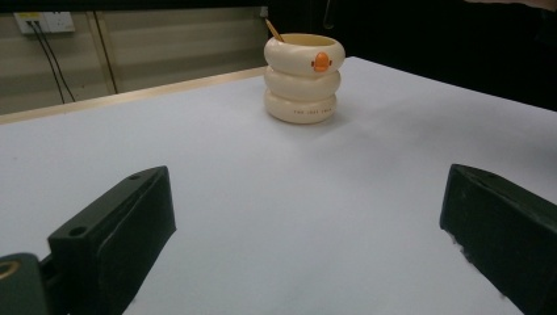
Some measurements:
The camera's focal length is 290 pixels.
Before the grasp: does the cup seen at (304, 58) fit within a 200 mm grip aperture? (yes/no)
Yes.

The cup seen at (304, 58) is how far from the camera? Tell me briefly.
Relative to the camera, the cup seen at (304, 58) sits at a depth of 328 mm.

